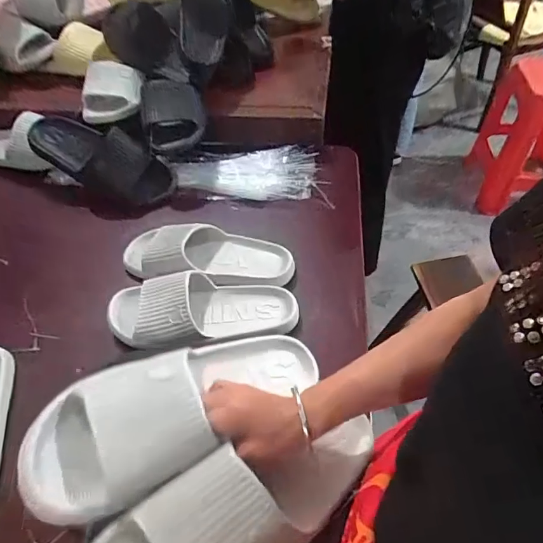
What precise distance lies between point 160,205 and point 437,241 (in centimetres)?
117.4

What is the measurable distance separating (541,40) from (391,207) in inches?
35.80

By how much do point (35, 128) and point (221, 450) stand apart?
0.753 metres

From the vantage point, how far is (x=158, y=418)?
0.363 metres

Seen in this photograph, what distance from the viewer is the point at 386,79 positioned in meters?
1.043

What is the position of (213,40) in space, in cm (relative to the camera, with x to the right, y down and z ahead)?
(-13.0, -52.2, 104.6)

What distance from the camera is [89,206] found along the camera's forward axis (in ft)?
2.840

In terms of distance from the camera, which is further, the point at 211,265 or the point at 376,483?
the point at 211,265

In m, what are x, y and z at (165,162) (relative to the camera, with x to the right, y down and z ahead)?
(-0.196, -0.202, 0.852)

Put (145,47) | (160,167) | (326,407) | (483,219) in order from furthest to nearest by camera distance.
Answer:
(483,219), (145,47), (160,167), (326,407)

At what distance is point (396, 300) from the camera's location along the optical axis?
4.908ft

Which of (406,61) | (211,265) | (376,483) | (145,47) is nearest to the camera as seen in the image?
(376,483)

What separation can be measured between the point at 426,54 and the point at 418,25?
0.094m

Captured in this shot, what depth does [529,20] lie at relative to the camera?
1.741 meters

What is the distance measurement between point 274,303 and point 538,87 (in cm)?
139.7

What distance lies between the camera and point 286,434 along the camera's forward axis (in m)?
0.372

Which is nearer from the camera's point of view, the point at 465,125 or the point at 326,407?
the point at 326,407

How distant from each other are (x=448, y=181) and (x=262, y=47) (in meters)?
1.100

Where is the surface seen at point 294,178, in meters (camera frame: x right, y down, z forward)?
(0.044, -0.169, 0.823)

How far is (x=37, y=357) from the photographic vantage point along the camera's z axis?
649mm

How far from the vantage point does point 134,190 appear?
847 millimetres

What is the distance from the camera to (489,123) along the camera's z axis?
6.082 ft

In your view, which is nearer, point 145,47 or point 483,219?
point 145,47
